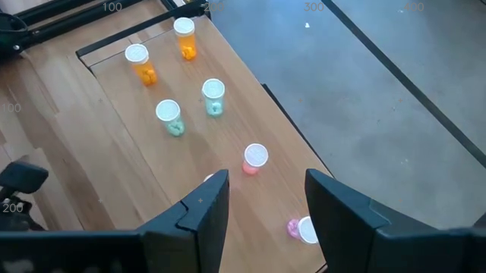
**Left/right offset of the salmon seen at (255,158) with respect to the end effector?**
Something like 3 millimeters to the left.

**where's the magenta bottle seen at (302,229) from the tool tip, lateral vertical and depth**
Roughly 45 millimeters to the right, 120 millimeters down and 105 millimeters forward.

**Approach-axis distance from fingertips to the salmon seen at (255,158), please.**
Roughly 150 millimeters ahead of the tips.

